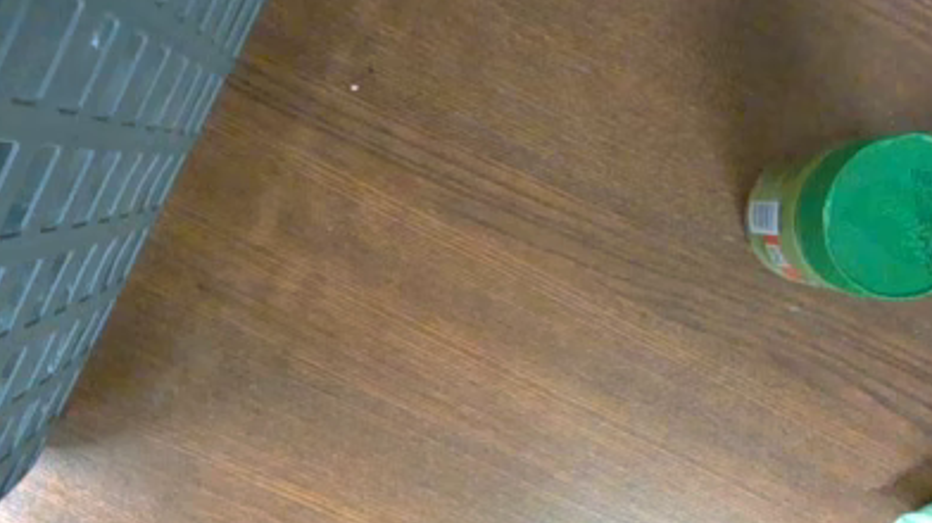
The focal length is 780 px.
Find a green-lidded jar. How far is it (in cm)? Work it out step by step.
Pixel: (871, 217)
Endpoints: (867, 141), (867, 295)
Size in pixels = 295 - 141 = 154 px
True size ≈ 6.1 cm
Distance = focal length × true size / size in pixels = 780 × 6.1 / 154 = 30.9 cm
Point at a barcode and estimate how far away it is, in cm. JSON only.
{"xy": [764, 208], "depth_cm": 36.0}
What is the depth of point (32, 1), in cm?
16.2
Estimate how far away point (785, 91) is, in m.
0.38
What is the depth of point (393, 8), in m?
0.38
